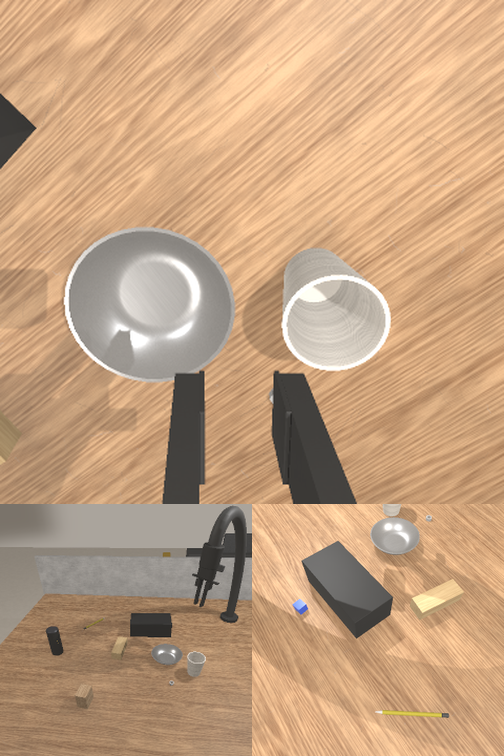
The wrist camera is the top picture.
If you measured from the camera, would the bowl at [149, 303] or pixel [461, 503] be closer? The bowl at [149, 303]
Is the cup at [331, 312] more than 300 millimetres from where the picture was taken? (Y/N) Y
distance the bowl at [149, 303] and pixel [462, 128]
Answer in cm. 27.4 centimetres
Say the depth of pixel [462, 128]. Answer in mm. 370 millimetres
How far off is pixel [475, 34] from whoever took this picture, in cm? 34.9 centimetres
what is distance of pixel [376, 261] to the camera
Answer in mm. 402 millimetres
